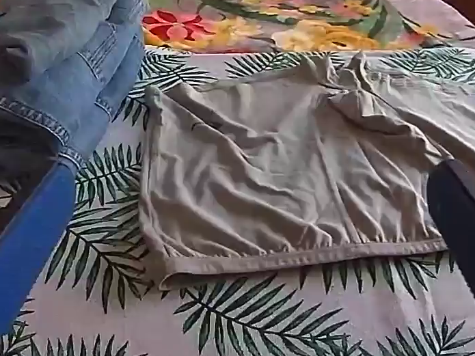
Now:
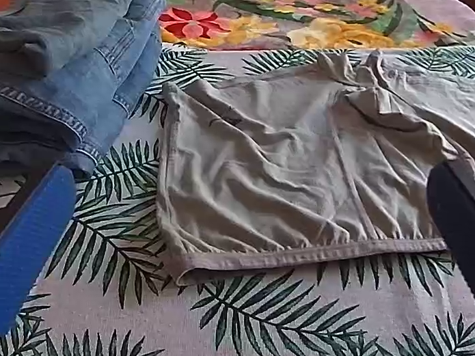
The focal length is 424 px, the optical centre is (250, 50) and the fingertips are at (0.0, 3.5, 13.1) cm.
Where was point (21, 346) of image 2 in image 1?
[6, 351]
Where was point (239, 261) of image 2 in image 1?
[222, 265]
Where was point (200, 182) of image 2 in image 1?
[183, 186]
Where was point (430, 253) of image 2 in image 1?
[413, 257]
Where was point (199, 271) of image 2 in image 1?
[182, 276]
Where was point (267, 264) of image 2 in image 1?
[250, 268]
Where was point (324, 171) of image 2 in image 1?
[307, 174]
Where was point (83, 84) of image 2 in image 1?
[66, 88]
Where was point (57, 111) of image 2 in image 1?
[39, 115]
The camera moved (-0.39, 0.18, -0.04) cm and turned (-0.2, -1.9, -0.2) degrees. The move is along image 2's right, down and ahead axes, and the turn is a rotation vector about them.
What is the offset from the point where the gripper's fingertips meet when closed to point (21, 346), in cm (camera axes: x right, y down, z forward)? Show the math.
In image 1: (6, 351)
Lens distortion: too large to triangulate
Estimated depth ≈ 18.6 cm
Right of the camera ≈ -14.3 cm
Down from the camera ≈ 18.4 cm
Offset = (right, down, depth) − fingertips = (-14.3, 18.4, 18.6) − (0.0, 3.5, 13.1) = (-14.3, 14.9, 5.5) cm
Between the fingers? no
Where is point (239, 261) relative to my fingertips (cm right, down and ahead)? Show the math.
In image 1: (222, 265)
Lens distortion: too large to triangulate
Estimated depth ≈ 25.5 cm
Right of the camera ≈ -0.7 cm
Down from the camera ≈ 13.9 cm
Offset = (right, down, depth) − fingertips = (-0.7, 13.9, 25.5) − (0.0, 3.5, 13.1) = (-0.7, 10.4, 12.4) cm
Between the fingers? no
